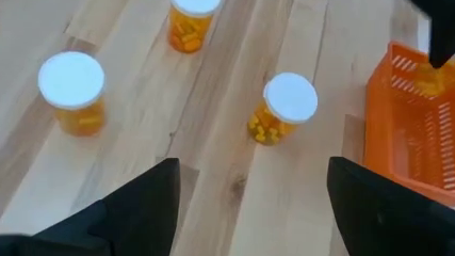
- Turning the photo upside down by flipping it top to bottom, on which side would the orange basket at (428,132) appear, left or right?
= right
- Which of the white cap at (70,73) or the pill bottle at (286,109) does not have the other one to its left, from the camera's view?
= the white cap
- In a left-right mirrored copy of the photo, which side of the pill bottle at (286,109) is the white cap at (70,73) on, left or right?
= right
